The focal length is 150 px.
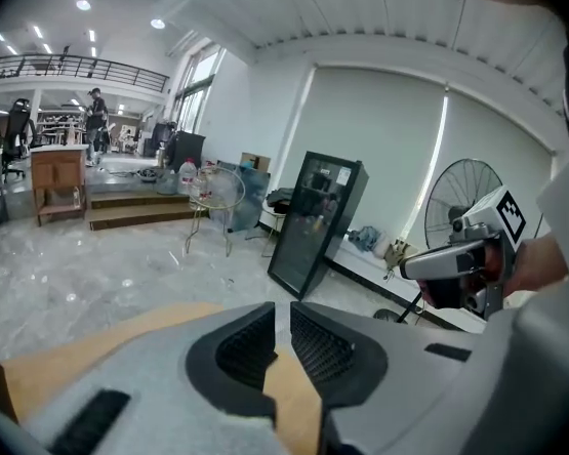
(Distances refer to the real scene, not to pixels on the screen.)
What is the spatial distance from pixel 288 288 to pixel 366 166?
1.604 metres

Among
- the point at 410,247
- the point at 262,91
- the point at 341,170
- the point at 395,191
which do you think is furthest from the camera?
the point at 262,91

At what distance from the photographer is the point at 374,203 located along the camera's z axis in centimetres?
166.9

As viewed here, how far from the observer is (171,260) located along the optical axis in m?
1.114

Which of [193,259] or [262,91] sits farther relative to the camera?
[262,91]

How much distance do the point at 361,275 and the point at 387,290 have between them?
0.342m

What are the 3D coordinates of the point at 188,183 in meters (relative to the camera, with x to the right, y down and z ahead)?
(-1.437, -0.653, 2.038)

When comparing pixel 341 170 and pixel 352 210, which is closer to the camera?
pixel 341 170

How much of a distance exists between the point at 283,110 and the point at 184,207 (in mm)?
1977

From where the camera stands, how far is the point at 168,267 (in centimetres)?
103.2

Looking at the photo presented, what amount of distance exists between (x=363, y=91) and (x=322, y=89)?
580 millimetres

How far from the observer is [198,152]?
8.065 ft

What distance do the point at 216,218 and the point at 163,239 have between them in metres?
0.787

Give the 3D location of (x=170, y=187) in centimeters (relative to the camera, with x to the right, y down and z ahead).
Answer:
(-166.0, -59.4, 191.3)

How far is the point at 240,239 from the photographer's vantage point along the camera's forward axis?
1.831 meters

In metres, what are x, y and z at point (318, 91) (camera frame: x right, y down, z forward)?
(0.497, -1.936, 1.762)

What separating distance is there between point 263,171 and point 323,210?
1.254 metres

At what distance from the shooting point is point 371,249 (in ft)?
5.130

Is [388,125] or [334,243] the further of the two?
[388,125]

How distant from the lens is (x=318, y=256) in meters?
1.074

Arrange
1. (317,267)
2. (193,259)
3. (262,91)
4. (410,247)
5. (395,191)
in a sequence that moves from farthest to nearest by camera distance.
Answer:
(262,91) → (395,191) → (410,247) → (193,259) → (317,267)

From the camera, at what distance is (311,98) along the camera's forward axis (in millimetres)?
1837

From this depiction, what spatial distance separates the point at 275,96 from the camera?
192.1 centimetres
